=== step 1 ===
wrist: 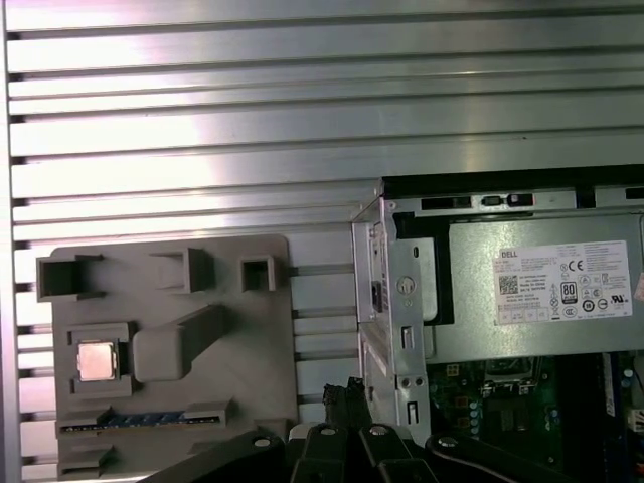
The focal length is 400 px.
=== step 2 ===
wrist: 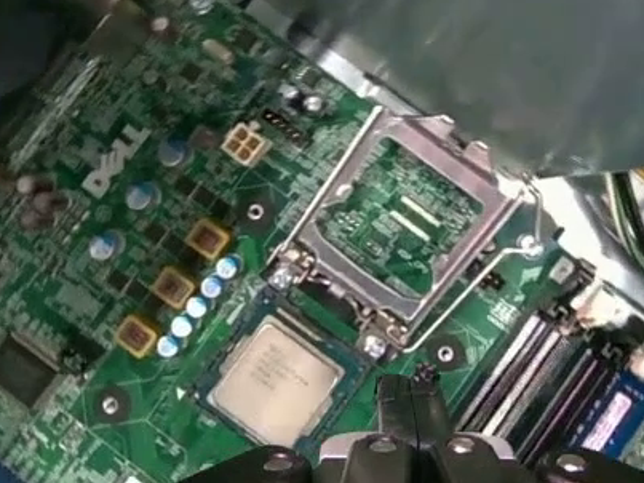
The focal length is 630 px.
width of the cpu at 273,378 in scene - 0.034 meters
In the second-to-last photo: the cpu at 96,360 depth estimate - 0.350 meters
